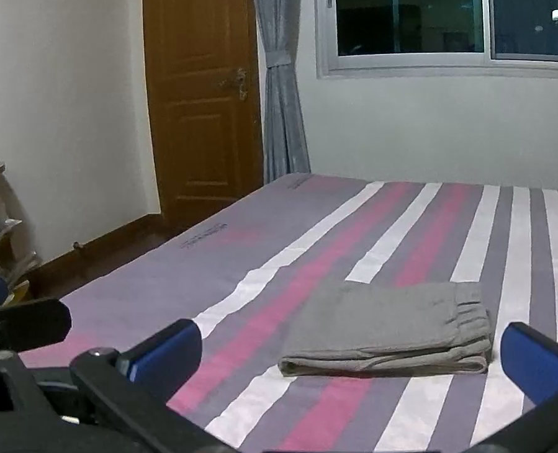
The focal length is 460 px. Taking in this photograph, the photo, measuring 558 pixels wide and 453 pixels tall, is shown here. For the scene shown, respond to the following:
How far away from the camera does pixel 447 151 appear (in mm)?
2146

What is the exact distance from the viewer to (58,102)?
2.319 meters

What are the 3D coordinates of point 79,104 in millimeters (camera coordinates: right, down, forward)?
(-1189, -692, 2461)

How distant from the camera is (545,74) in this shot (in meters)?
1.837

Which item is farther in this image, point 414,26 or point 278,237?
point 414,26

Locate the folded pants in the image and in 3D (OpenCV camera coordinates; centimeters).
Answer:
(390, 339), at (15.1, 15.7, 61.4)

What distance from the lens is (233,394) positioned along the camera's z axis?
1.975 feet

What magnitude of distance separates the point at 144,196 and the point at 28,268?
1.030m

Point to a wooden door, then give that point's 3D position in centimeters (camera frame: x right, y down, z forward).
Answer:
(201, 69), at (-47.9, -91.6, 259.8)

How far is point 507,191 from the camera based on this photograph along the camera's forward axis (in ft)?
4.502

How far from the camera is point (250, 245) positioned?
3.696ft

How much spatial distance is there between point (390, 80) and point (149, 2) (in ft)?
5.342

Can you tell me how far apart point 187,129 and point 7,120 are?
1.111 metres

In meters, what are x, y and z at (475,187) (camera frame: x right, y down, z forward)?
(0.648, -0.130, 1.435)

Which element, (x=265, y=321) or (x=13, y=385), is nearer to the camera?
(x=13, y=385)

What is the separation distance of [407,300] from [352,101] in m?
1.772

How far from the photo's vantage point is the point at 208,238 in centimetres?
120.2

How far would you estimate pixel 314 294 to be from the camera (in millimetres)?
812

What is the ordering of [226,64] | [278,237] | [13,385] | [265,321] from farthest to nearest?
1. [226,64]
2. [278,237]
3. [265,321]
4. [13,385]
